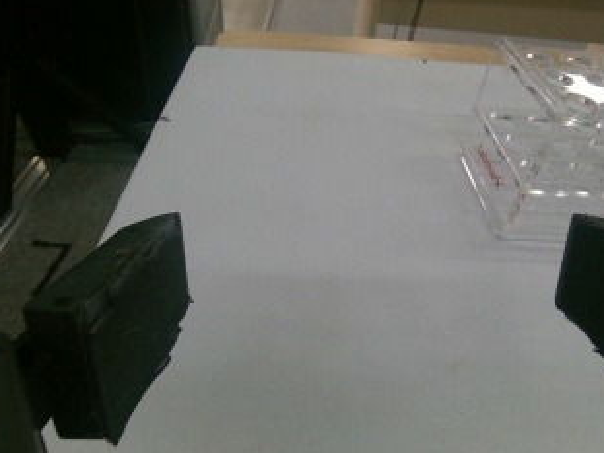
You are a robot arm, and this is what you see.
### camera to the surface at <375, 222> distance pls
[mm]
Approximately 220 mm

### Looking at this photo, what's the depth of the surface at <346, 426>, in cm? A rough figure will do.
Approximately 14 cm

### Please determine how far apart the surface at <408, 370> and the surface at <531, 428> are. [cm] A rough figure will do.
Approximately 5 cm

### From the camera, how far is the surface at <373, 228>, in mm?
Approximately 216 mm

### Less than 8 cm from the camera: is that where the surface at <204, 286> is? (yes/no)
No

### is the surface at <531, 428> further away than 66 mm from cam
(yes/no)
Yes

